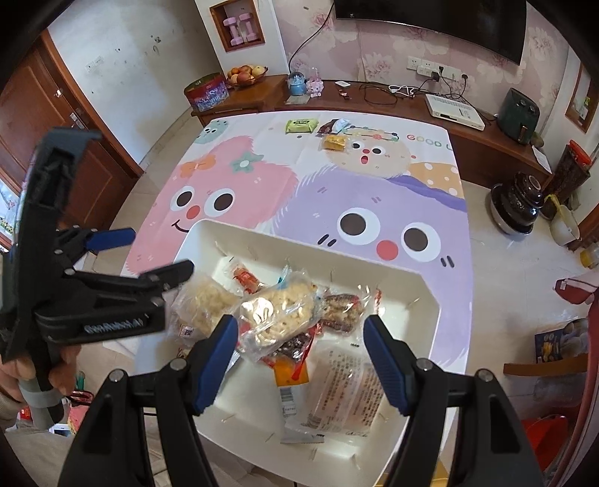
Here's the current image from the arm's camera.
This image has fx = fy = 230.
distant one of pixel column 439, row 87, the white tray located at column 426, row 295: pixel column 439, row 87
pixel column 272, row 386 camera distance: 262 mm
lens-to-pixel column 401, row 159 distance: 381 mm
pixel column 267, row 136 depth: 473 mm
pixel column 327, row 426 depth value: 190 mm
